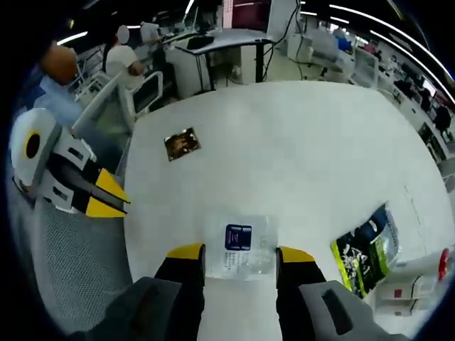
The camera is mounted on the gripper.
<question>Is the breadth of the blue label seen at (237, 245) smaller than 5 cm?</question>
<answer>yep</answer>
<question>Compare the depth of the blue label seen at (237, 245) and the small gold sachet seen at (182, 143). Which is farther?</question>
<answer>small gold sachet</answer>
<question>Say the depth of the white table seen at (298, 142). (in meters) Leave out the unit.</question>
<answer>0.248</answer>
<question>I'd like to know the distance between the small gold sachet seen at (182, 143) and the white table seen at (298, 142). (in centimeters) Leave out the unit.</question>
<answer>21.1</answer>
